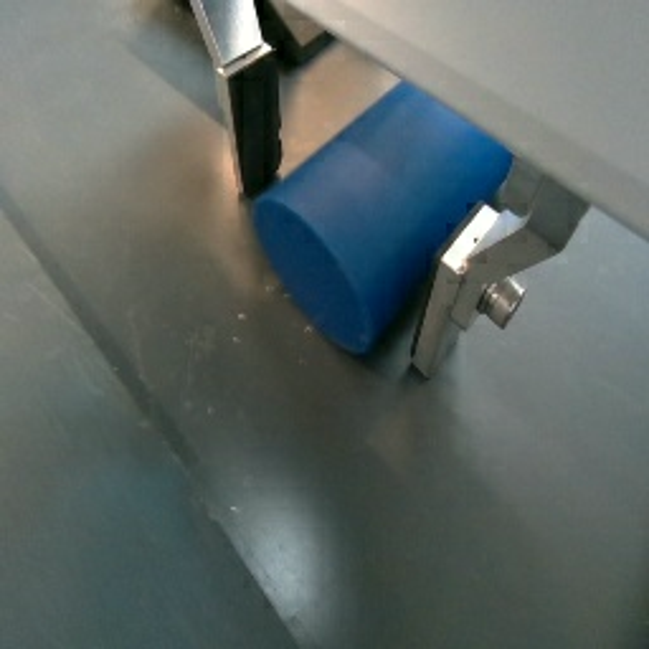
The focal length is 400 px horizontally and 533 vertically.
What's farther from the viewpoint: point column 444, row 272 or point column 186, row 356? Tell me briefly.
Farther: point column 186, row 356

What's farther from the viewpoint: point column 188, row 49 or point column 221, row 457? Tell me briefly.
Farther: point column 188, row 49

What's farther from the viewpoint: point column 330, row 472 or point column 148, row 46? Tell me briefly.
Farther: point column 148, row 46

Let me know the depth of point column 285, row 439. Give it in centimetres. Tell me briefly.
About 12.0 centimetres.

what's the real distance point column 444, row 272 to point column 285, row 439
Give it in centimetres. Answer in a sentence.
That's roughly 5.9 centimetres.

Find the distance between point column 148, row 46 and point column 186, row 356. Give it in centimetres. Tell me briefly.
roughly 16.5 centimetres

